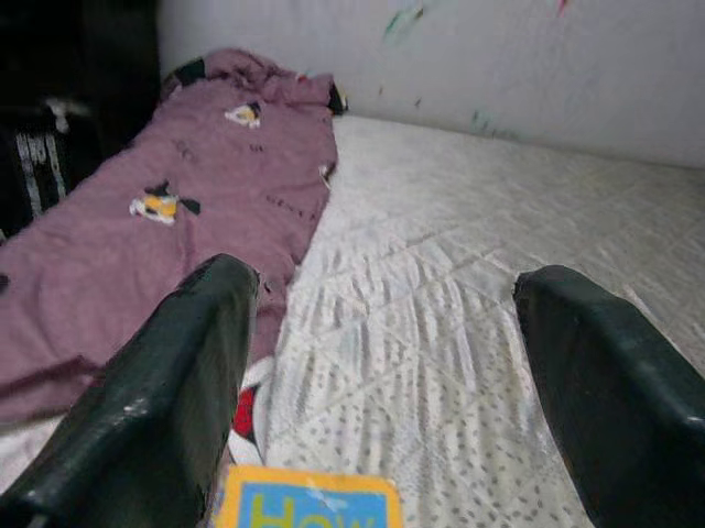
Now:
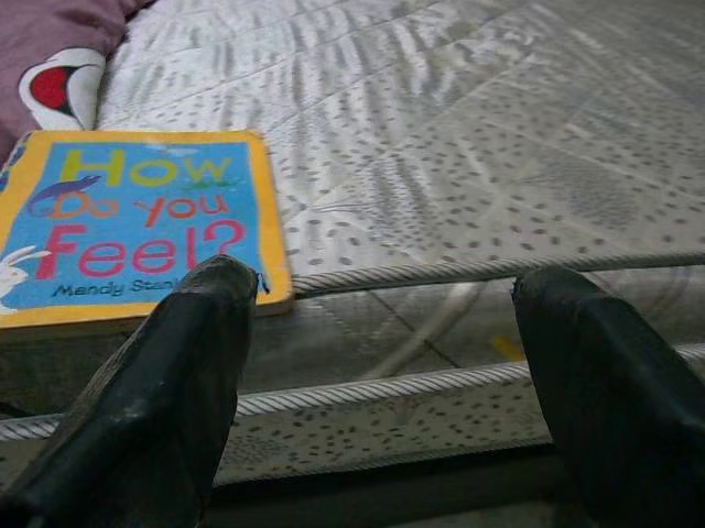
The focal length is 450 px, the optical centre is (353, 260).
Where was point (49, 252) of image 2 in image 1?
out of view
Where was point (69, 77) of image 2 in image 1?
[254, 397]
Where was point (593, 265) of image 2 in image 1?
out of view
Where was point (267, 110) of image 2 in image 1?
[396, 434]
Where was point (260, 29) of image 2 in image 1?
[389, 306]
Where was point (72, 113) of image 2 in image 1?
[254, 440]
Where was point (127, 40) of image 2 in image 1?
[286, 313]
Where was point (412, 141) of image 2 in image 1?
[520, 506]
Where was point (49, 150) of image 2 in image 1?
[240, 493]
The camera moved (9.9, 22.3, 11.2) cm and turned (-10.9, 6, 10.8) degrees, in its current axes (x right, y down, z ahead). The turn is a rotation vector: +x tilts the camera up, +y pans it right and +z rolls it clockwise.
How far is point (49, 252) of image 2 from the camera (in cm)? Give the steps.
Match in image 1: out of view, so can't triangulate
Estimated depth ~ 23.7 cm
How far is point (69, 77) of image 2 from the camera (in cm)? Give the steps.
Match in image 1: (254, 397)
Lens distortion: small
With the camera's turn undone = (254, 397) rotated by (10.9, -6, -10.8) degrees = (228, 330)
Shift in y = 330 - 77 = 253 px
Pixels from centre = 330 - 260 = 70 px
Depth = (focal length * move down - pixels from centre * move ahead) / shift = (450 * 22.3 - 70 * 11.2) / 253 = (10035 - 784) / 253 = 9251 / 253 = 36.6 cm
